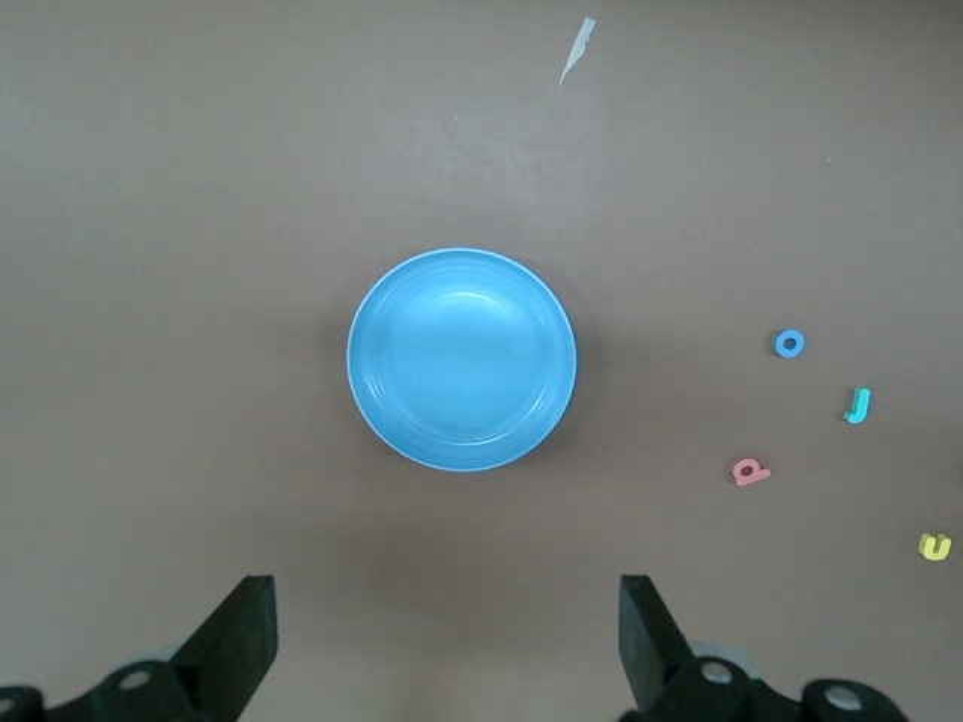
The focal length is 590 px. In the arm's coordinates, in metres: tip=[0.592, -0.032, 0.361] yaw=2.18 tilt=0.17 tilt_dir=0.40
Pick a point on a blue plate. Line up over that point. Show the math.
Blue plate: pixel (459, 342)
Spot straight below the gripper: (488, 333)
Gap right in the picture: about -0.026 m
Gap up in the picture: about -0.007 m
Picture right, in the arm's axes = (cos(yaw), sin(yaw)) = (cos(2.18), sin(2.18)) = (-0.572, 0.820)
Picture up, in the arm's axes = (-sin(yaw), cos(yaw)) = (-0.820, -0.572)
Move = gap right * picture right + gap up * picture up = -0.026 * (-0.572, 0.820) + (-0.007) * (-0.820, -0.572) = (0.021, -0.017) m
Goal = tip + move = (0.592, -0.032) + (0.021, -0.017) = (0.613, -0.049) m
Length of the move = sqrt(0.021^2 + (-0.017)^2) = 0.027 m
Lined up already (within 0.02 m)? 0.027 >= 0.02, so no
